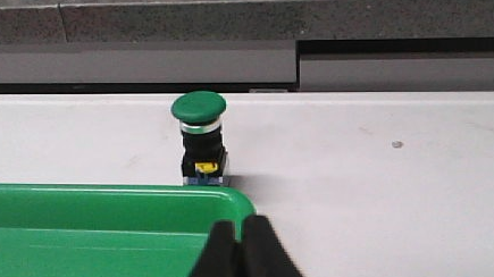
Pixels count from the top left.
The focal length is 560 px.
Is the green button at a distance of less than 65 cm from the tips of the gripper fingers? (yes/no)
yes
